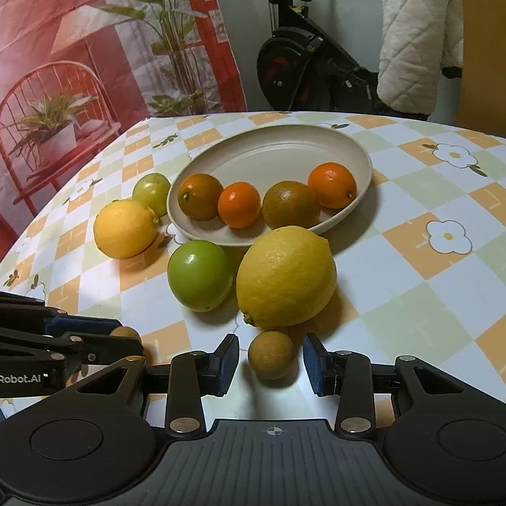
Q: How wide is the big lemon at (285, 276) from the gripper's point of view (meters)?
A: 0.060
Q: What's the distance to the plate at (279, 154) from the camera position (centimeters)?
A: 31.2
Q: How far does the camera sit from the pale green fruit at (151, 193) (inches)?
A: 10.5
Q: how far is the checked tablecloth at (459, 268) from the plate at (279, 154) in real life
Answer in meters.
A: 0.225
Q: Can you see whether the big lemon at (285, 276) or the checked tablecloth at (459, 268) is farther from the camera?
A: checked tablecloth
